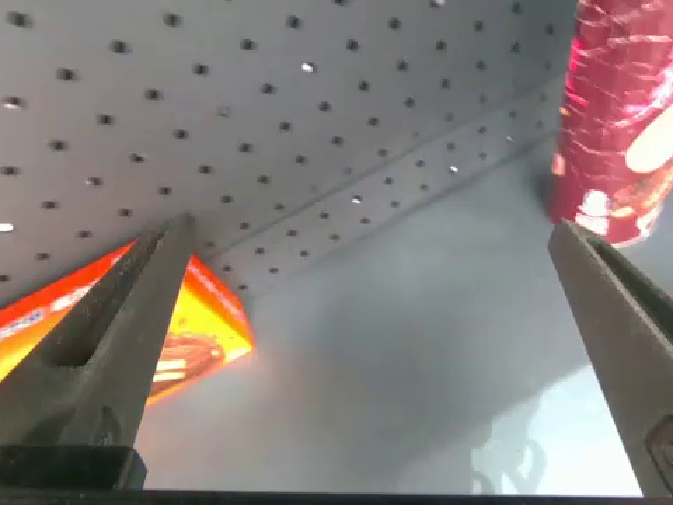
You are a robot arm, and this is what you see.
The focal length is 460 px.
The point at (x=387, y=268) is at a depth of 32.5 centimeters.
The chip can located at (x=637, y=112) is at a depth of 21.0 centimeters.
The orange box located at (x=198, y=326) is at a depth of 26.5 centimeters.
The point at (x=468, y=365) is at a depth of 27.3 centimeters.
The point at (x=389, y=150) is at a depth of 29.8 centimeters.
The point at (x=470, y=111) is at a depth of 30.4 centimeters.
